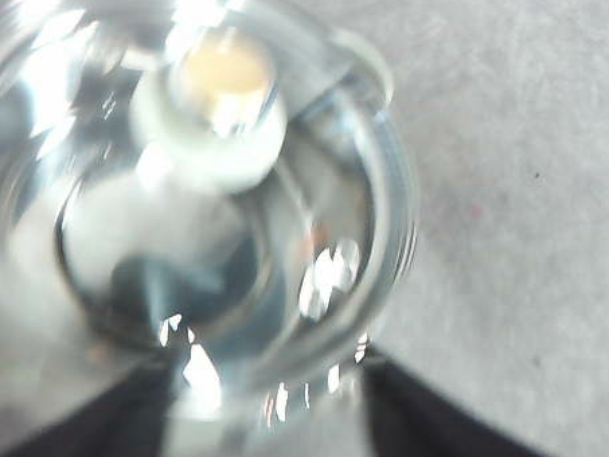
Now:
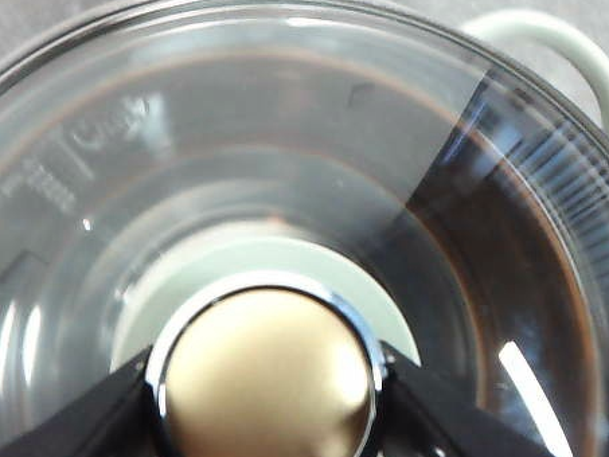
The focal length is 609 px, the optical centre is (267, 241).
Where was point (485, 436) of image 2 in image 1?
on the gripper
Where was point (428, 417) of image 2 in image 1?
on the gripper
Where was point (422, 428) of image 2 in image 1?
on the gripper
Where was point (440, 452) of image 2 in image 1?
on the gripper
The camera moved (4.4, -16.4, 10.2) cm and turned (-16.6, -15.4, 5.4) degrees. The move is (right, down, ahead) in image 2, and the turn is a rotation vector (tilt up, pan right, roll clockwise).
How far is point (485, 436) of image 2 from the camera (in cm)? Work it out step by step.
Same point in image 1: it moves with the camera, so can't triangulate
Depth ≈ 8.9 cm
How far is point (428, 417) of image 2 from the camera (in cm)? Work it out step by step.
Same point in image 1: it moves with the camera, so can't triangulate
Depth ≈ 9.6 cm
